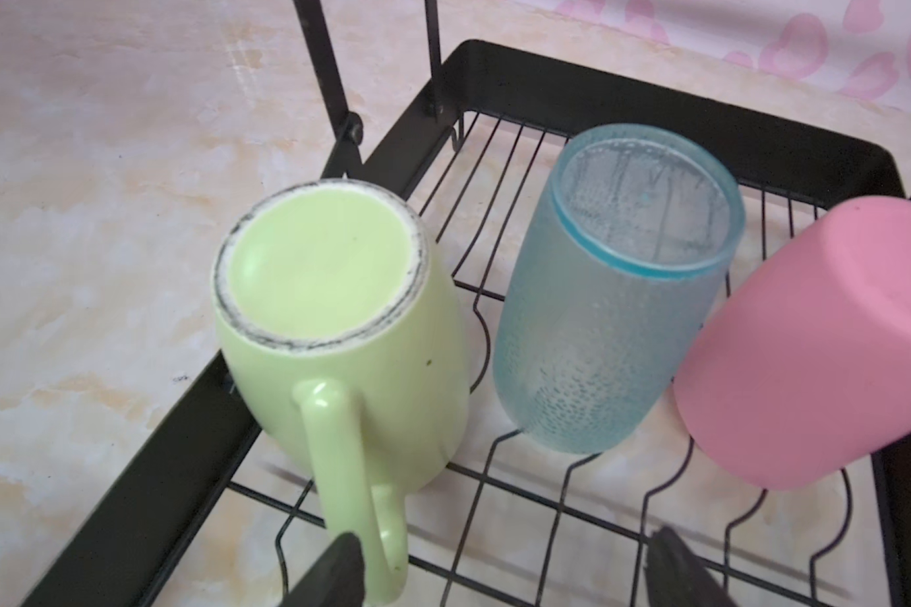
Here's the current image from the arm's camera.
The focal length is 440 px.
If the pale-green mug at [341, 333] stays put and the pink tumbler at [877, 316] is nudged sideways toward it, is the pink tumbler at [877, 316] nudged left or right?
left
If the photo were a map with north at the top, would the pale-green mug be north of the frosted teal tumbler at [635, 231]?
no
If I want to set a napkin beside the pale-green mug on the side away from the pink tumbler at [877, 316], which side of the pale-green mug is that in the image, right or left?
left
